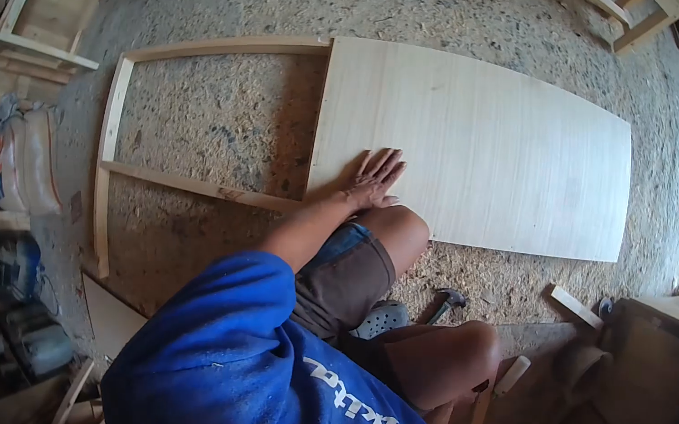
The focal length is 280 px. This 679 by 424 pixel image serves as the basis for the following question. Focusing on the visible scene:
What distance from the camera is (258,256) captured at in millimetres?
303

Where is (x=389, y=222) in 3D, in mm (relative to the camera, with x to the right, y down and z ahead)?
(92, 20, 508)

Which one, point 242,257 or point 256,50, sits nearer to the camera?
point 242,257

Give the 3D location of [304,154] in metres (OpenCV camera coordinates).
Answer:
(-0.095, -0.155, 0.734)

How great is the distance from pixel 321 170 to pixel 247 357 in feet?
1.748

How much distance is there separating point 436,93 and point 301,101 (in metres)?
0.366

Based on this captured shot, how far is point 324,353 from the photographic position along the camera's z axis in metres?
0.317

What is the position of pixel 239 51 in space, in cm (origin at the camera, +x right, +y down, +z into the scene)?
(-31.6, -49.9, 72.9)

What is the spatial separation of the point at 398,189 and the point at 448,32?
0.507 m

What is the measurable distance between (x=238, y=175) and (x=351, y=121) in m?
0.362

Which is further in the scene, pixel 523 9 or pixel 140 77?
pixel 140 77

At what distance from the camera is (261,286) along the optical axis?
26.1cm

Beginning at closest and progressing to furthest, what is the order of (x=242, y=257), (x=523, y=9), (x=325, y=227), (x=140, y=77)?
(x=242, y=257)
(x=325, y=227)
(x=523, y=9)
(x=140, y=77)

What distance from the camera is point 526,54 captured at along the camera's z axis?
2.048 feet

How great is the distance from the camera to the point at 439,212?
0.640m

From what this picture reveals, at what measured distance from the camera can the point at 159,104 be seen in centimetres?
80.0

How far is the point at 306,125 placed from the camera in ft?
2.399

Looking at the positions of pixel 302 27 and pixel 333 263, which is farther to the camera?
pixel 302 27

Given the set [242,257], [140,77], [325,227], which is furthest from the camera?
[140,77]

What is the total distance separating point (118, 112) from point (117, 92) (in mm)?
80

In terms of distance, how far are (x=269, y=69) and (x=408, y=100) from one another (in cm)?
41.8

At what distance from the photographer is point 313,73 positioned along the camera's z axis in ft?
2.348

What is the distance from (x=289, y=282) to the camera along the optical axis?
31.2 cm
